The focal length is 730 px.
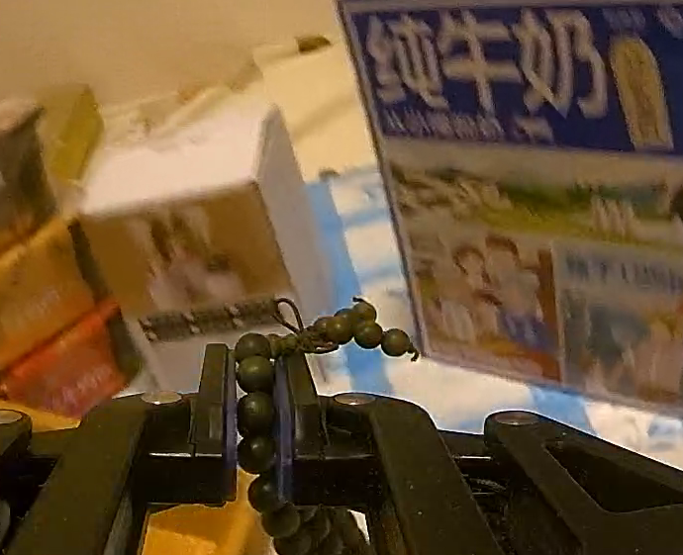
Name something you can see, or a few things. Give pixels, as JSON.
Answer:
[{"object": "bead necklace", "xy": [260, 410]}]

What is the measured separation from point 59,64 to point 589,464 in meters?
1.300

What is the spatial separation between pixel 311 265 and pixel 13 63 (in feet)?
2.977

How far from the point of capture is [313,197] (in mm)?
823

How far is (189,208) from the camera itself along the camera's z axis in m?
0.481

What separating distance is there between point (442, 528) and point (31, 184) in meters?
0.515

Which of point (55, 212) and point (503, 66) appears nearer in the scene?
point (503, 66)

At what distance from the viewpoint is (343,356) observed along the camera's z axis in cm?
58.6

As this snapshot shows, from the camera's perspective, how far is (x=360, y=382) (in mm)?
559

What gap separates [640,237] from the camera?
0.393 metres

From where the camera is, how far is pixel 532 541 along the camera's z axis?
77 mm

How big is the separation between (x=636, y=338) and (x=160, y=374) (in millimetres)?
355

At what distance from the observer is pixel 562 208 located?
0.414m

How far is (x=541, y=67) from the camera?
0.368m

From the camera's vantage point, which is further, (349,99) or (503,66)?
(349,99)

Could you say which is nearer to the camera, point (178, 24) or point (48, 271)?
point (48, 271)

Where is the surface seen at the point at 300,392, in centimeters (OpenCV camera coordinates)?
(-0.6, 1.7, 10.9)

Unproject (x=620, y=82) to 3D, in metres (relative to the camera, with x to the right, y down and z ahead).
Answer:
(0.143, -0.094, 0.347)
